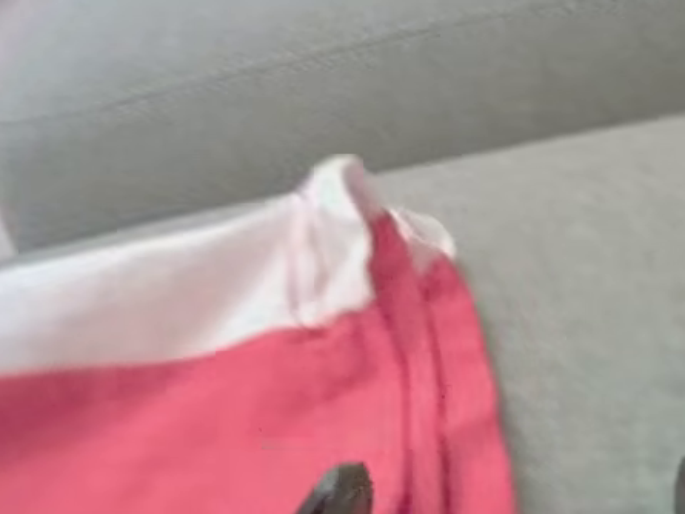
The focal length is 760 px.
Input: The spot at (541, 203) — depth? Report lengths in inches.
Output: It's 7.5 inches away.
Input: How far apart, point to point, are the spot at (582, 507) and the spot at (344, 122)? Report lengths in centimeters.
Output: ~30.4 centimeters
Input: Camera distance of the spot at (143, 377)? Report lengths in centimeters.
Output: Looks like 15.6 centimeters.
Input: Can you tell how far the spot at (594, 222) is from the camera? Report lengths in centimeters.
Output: It's roughly 17.6 centimeters from the lens.
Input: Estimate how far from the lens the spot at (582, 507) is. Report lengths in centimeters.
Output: I'd estimate 11.4 centimeters.
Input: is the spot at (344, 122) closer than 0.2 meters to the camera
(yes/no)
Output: no
